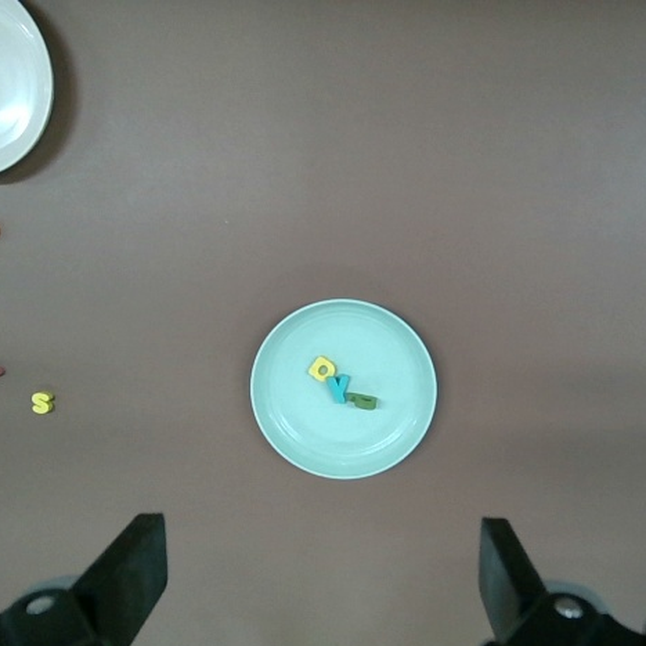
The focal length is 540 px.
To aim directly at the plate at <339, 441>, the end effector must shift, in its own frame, down.
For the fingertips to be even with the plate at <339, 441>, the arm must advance 43.0 cm.
